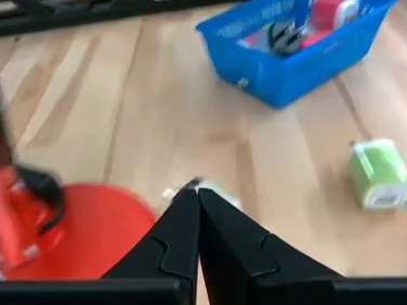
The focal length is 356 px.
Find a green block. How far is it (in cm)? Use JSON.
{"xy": [377, 173], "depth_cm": 22.0}
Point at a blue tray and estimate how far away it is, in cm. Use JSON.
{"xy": [294, 37], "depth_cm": 31.5}
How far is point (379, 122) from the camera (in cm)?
29.1
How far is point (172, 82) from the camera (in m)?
0.385
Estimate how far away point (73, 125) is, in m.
0.358
